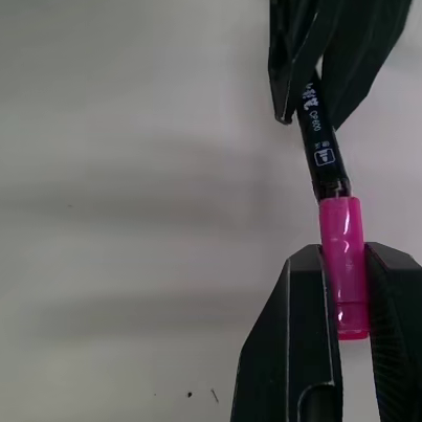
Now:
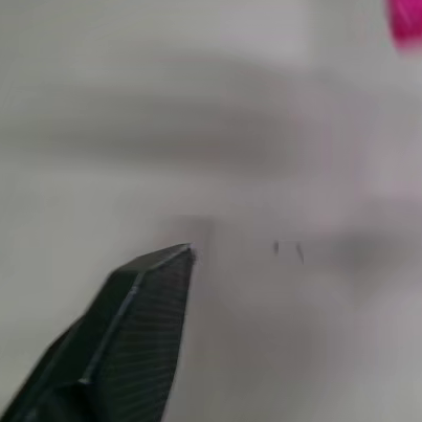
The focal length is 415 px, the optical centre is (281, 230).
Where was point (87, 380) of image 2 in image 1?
on the gripper
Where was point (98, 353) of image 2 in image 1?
on the gripper
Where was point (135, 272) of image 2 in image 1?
on the gripper
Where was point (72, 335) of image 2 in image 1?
on the gripper
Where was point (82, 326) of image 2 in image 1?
on the gripper
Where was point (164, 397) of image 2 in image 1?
on the gripper
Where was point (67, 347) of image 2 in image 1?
on the gripper
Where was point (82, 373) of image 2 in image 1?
on the gripper
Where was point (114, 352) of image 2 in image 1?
on the gripper
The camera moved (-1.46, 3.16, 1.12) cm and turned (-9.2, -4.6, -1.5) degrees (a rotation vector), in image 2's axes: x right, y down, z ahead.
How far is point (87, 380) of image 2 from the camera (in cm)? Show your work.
Match in image 1: it moves with the camera, so can't triangulate
Estimated depth ~ 5.7 cm
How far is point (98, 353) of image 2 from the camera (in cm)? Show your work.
Match in image 1: it moves with the camera, so can't triangulate
Estimated depth ~ 6.0 cm
